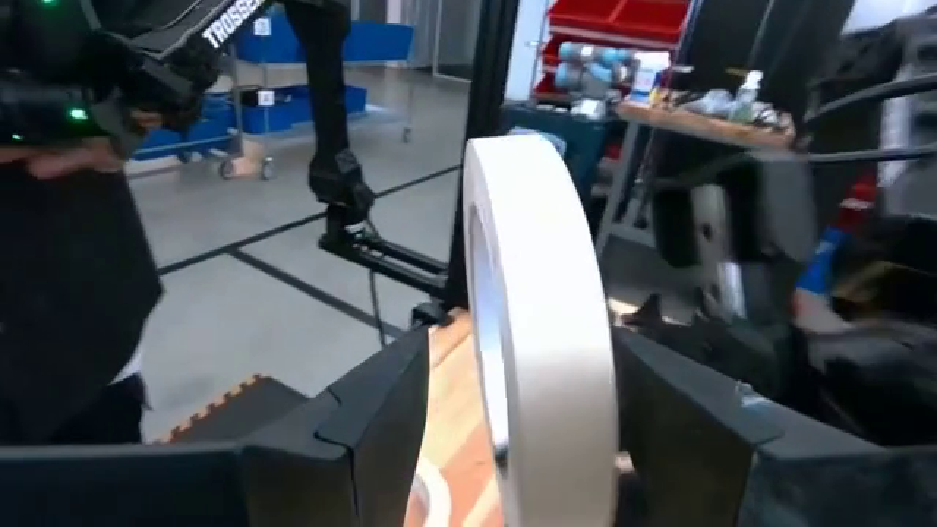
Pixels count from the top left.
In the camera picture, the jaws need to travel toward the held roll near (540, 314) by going up.
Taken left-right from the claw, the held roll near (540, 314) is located 0.2 cm to the right.
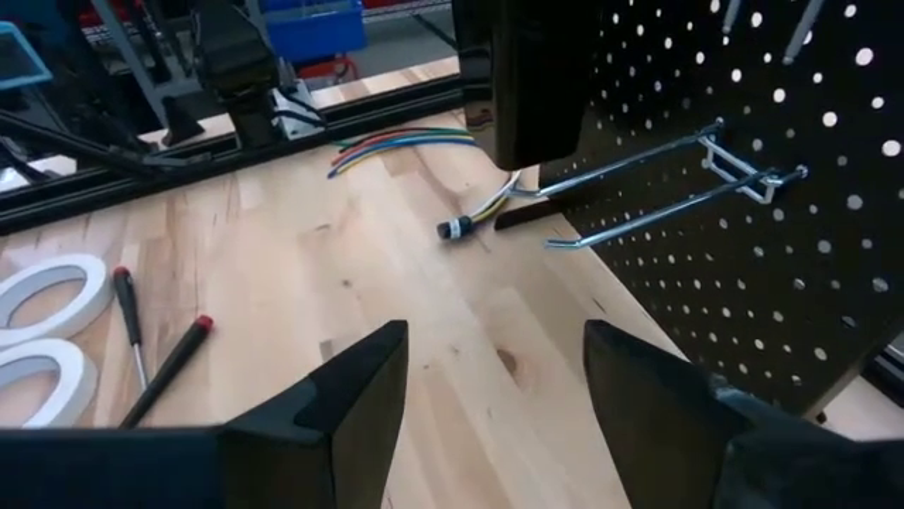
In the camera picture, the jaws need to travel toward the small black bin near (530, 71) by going up.
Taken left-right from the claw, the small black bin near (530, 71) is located 3.6 cm to the right.
